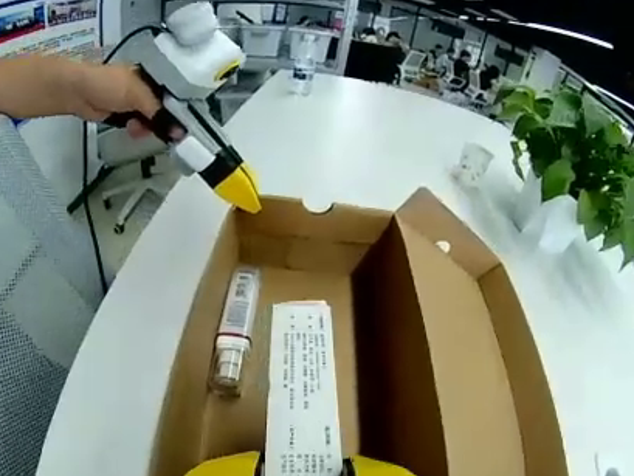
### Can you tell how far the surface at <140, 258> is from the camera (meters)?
0.341 m

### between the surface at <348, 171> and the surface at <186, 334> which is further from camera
the surface at <348, 171>

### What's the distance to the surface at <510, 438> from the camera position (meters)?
0.207 m

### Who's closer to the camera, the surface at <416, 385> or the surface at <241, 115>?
the surface at <416, 385>

